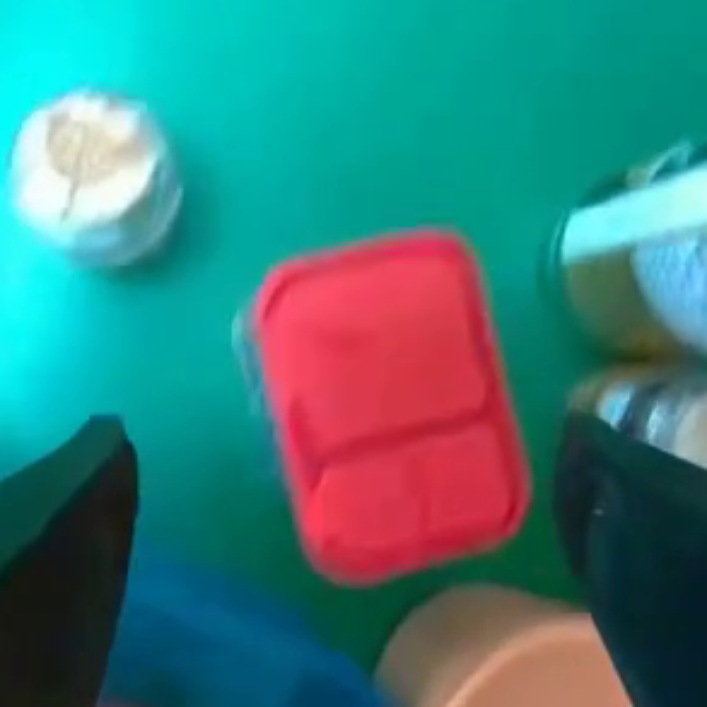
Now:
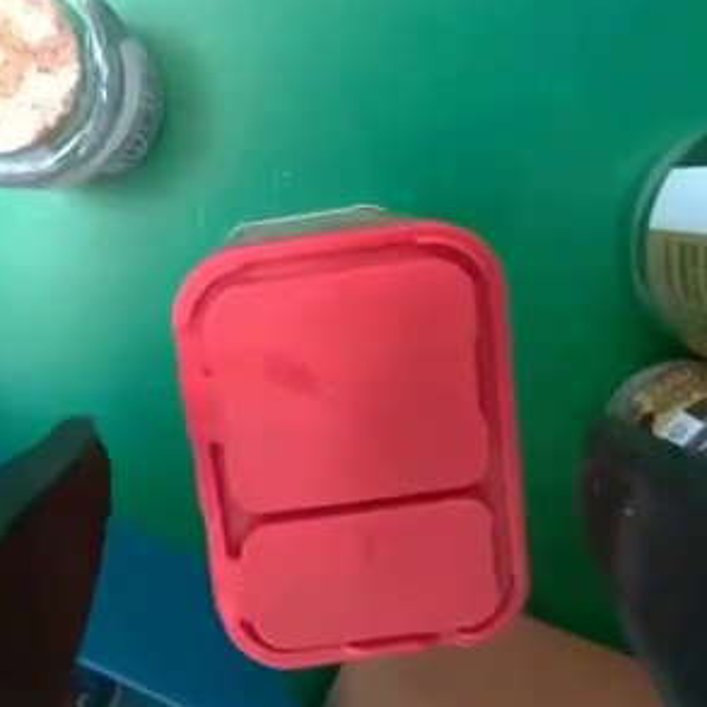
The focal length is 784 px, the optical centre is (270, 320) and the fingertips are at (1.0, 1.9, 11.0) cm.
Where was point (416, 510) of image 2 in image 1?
[443, 438]
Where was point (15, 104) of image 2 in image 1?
[109, 189]
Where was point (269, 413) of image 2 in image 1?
[329, 371]
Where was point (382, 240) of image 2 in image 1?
[395, 244]
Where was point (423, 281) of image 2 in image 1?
[427, 269]
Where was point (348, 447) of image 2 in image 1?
[388, 389]
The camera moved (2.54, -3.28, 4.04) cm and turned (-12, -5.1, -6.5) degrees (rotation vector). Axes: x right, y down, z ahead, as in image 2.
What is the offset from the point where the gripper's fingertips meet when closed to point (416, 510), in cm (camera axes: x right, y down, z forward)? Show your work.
Same point in image 1: (443, 438)
Lens distortion: small
Without the rotation = (443, 438) rotated by (12, 5.1, 6.5) degrees = (510, 297)
Shift in y = 297 - 510 = -213 px
Pixels from centre = 297 - 320 = -23 px
Depth = (focal length * move down - pixels from centre * move ahead) / shift = (784 * (-3.28) - (-23) * 4.04) / (-213) = (-2571.52 - (-92.92)) / (-213) = -2478.6 / (-213) = 11.6 cm
Right of the camera = (x - centre x) * depth / focal length = (416 - 270) * 11.6 / 784 = 2.2 cm
Down from the camera = (y - centre y) * depth / focal length = (510 - 320) * 11.6 / 784 = 2.8 cm
Offset = (right, down, depth) - fingertips = (2.2, 2.8, 11.6) - (1.0, 1.9, 11.0) = (1.2, 0.9, 0.6) cm
If I closed now, would that point be between the fingertips? maybe
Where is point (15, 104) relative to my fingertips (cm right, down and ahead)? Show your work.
Same point in image 1: (109, 189)
Lens distortion: small
Without the rotation = (109, 189) rotated by (12, 5.1, 6.5) degrees = (199, 0)
Shift in x = 199 - 15 = 184 px
Pixels from centre = 199 - 270 = -71 px
Depth = (focal length * move right - pixels from centre * move ahead) / shift = (784 * 2.54 - (-71) * 4.04) / 184 = (1991.36 - (-286.84)) / 184 = 2278.2 / 184 = 12.4 cm
Right of the camera = (x - centre x) * depth / focal length = (15 - 270) * 12.4 / 784 = -4.0 cm
Down from the camera = (y - centre y) * depth / focal length = (104 - 320) * 12.4 / 784 = -3.4 cm
Offset = (right, down, depth) - fingertips = (-4.0, -3.4, 12.4) - (1.0, 1.9, 11.0) = (-5.0, -5.3, 1.4) cm
If I closed now, would that point be between the fingertips? no
